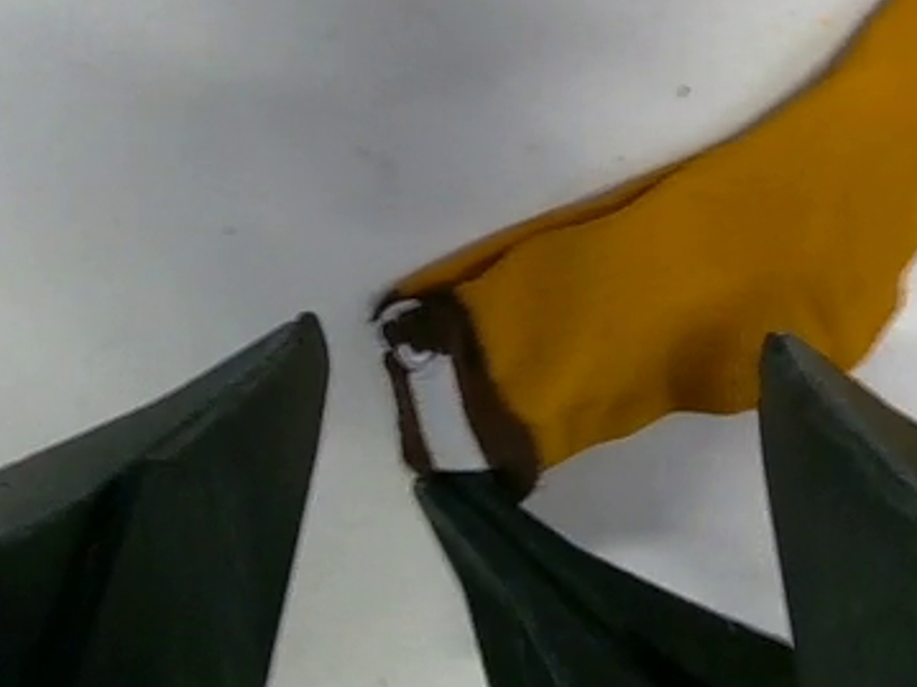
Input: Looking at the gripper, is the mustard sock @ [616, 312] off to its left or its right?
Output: The side of the gripper that the mustard sock is on is the right.
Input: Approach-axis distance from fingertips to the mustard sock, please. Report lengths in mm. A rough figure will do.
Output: The remaining forward travel before the fingers are even with the mustard sock is 72mm.
